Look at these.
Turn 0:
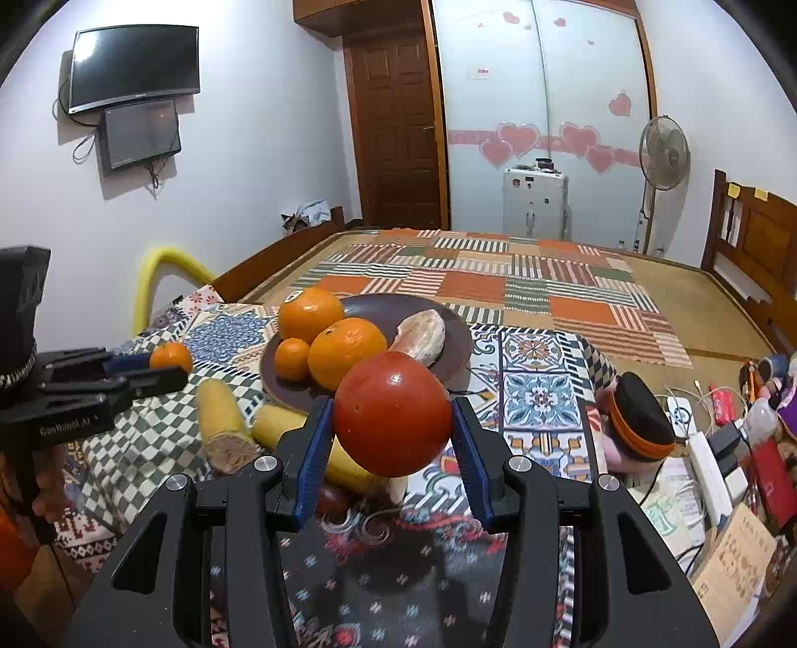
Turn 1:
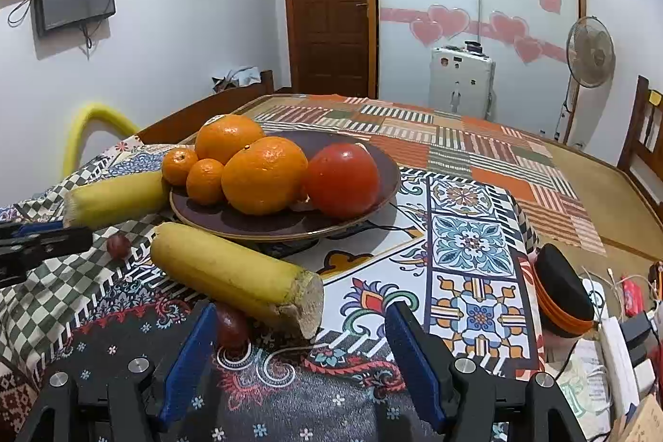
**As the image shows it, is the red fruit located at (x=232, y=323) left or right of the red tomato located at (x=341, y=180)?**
Left

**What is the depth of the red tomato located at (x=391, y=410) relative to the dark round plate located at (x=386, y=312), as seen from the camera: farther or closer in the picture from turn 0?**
Closer

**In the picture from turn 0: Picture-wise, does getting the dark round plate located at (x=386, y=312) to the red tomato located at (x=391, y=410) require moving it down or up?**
Down

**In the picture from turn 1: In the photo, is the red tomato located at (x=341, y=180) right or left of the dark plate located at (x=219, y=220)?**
Right

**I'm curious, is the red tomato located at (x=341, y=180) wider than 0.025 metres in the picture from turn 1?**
Yes

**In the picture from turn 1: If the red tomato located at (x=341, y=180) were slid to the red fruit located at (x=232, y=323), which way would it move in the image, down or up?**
Down

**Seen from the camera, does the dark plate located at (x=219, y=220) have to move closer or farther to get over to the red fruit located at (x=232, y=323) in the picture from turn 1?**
Closer

